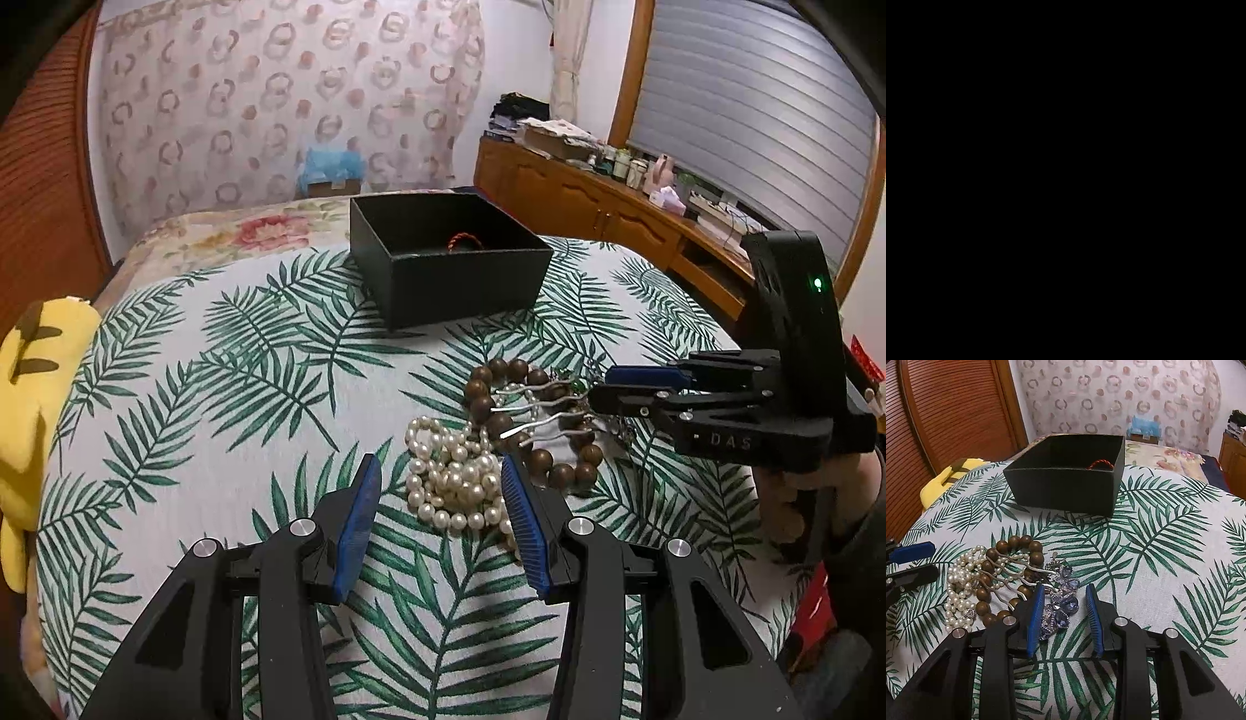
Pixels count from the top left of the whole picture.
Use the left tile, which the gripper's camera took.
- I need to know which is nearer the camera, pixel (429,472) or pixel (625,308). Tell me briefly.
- Out of pixel (429,472) and pixel (625,308), closest to the camera is pixel (429,472).
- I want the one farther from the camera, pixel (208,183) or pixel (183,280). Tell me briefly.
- Checking pixel (208,183) against pixel (183,280), the farther from the camera turns out to be pixel (208,183).
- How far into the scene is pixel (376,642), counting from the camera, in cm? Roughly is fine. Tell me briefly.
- From where the picture was taken, pixel (376,642) is about 10 centimetres away.
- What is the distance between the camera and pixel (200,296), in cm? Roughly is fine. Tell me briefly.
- Pixel (200,296) appears at a camera distance of 24 centimetres.
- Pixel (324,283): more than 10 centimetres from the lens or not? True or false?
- true
